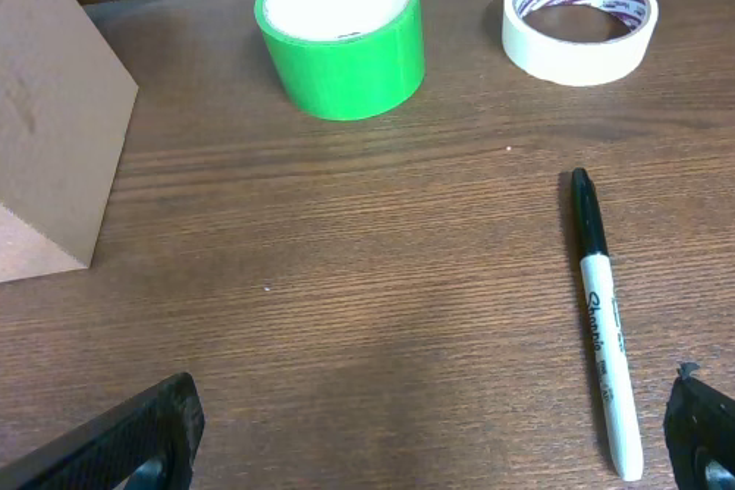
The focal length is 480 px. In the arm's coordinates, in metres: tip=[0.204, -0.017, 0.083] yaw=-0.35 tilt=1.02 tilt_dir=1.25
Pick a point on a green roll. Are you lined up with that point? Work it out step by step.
Green roll: at (339, 15)
Going straight down, the gripper lands at: (448, 465)
Gap right in the image ≈ -0.066 m
Gap up in the image ≈ 0.247 m
Image right, in the arm's axes = (cos(yaw), sin(yaw)) = (cos(-0.35), sin(-0.35)) = (0.939, -0.343)
Image up, in the arm's axes = (-sin(yaw), cos(yaw)) = (0.343, 0.939)
Move = gap right · image right + gap up · image up = -0.066 · (0.939, -0.343) + 0.247 · (0.343, 0.939) = (0.023, 0.255) m
Goal = tip + move = (0.204, -0.017) + (0.023, 0.255) = (0.227, 0.238) m
Length of the move = √(0.023² + 0.255²) = 0.256 m
Lined up (within 0.02 m)? 0.256 ≥ 0.02, so no
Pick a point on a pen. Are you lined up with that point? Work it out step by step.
Pen: at (596, 267)
Going straight down, the gripper lands at: (448, 465)
Gap right in the image ≈ 0.064 m
Gap up in the image ≈ 0.076 m
Image right, in the arm's axes = (cos(yaw), sin(yaw)) = (cos(-0.35), sin(-0.35)) = (0.939, -0.343)
Image up, in the arm's axes = (-sin(yaw), cos(yaw)) = (0.343, 0.939)
Move = gap right · image right + gap up · image up = 0.064 · (0.939, -0.343) + 0.076 · (0.343, 0.939) = (0.086, 0.049) m
Goal = tip + move = (0.204, -0.017) + (0.086, 0.049) = (0.290, 0.032) m
Length of the move = √(0.086² + 0.049²) = 0.099 m
Lined up (within 0.02 m)? 0.099 ≥ 0.02, so no
